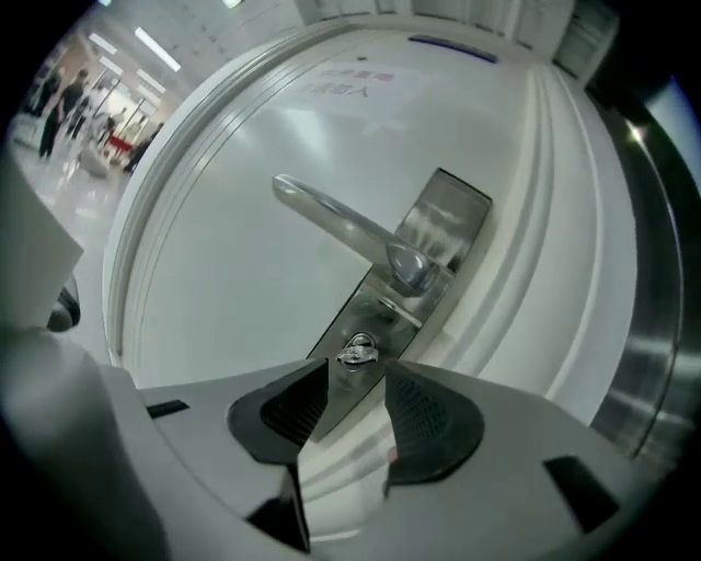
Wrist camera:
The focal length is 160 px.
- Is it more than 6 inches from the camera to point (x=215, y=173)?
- yes
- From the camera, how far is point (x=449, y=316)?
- approx. 5.2 inches
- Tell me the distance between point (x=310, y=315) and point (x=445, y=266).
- approx. 5.3 inches
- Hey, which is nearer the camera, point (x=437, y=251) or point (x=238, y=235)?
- point (x=437, y=251)
